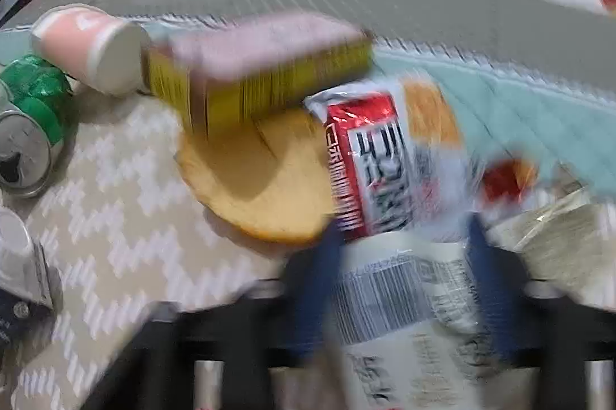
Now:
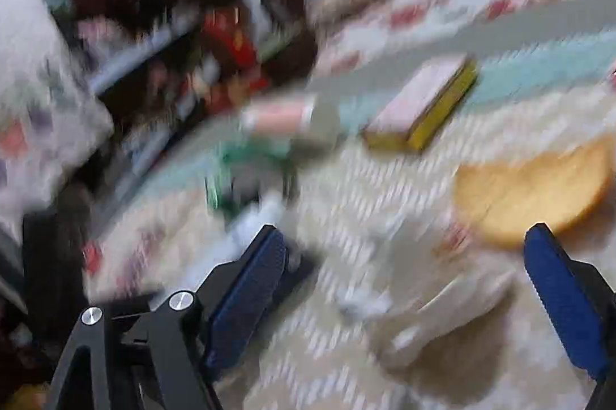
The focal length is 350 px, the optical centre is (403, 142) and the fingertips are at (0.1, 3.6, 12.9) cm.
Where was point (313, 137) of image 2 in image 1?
[103, 84]
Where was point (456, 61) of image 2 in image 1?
[345, 27]
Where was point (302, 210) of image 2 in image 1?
[62, 199]
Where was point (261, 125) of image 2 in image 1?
[48, 41]
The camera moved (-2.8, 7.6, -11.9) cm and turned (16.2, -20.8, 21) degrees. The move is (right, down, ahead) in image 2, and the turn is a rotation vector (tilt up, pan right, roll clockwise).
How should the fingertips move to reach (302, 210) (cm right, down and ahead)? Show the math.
Same point in image 1: (62, 199)
Lens distortion: too large to triangulate
Depth ≈ 28.3 cm
Right of the camera ≈ -8.5 cm
Down from the camera ≈ 5.7 cm
From the fingertips = (right, down, depth) − fingertips = (-8.5, 5.7, 28.3) − (0.1, 3.6, 12.9) = (-8.6, 2.1, 15.4) cm
If I closed now, would that point be between the fingertips? no
